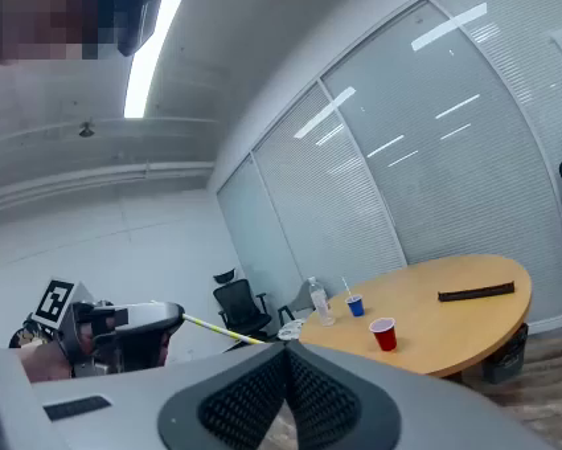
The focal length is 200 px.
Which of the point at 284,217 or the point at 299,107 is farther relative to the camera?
the point at 284,217

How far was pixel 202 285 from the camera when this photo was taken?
2.713 meters

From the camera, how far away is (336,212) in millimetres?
1663

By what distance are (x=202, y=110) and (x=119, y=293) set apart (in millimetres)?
2919

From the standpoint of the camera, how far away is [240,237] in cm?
288.3

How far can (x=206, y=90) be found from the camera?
2.616 metres

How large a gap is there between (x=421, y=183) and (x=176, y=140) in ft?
11.439

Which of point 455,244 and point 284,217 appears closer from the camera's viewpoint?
point 455,244

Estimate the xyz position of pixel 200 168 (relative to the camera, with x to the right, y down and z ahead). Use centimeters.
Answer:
(-124.5, -88.1, 297.4)

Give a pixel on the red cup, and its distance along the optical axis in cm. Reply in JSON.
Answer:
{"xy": [384, 336], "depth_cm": 45.5}

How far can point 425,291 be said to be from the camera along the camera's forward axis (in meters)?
0.697

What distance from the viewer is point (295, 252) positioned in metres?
2.095

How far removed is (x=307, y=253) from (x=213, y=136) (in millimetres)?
2308

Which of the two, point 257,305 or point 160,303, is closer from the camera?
point 160,303

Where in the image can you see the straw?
(224, 331)

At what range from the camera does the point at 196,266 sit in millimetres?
2758

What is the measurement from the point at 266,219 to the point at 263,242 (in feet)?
1.044

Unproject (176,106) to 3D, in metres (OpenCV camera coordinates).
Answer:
(-1.574, -1.807, 2.659)

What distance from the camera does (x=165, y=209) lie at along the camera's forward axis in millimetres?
2802
